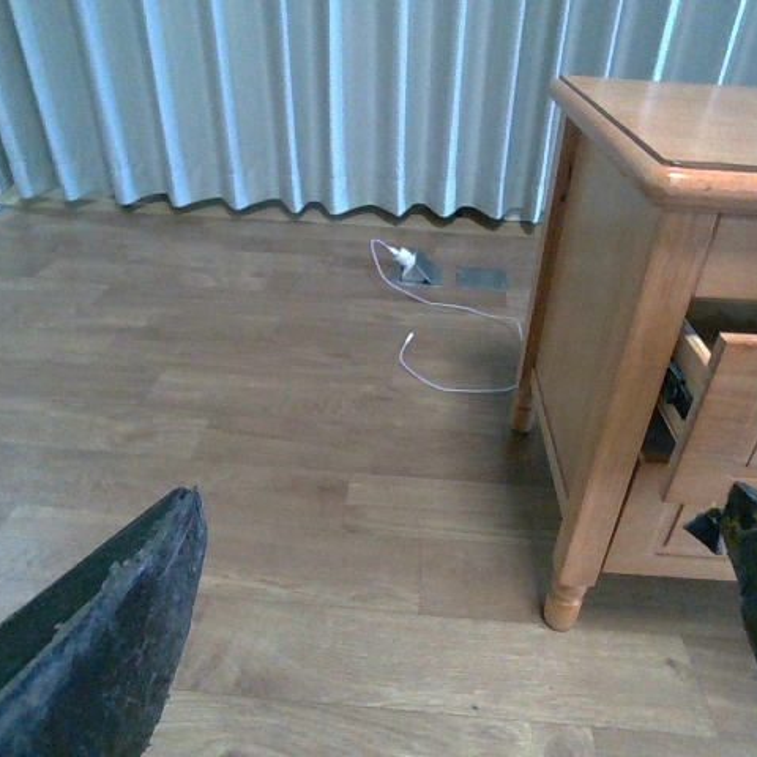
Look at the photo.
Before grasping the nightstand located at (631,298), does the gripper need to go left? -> No.
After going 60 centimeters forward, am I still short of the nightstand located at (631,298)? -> No.
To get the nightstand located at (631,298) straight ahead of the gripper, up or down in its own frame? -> Down.
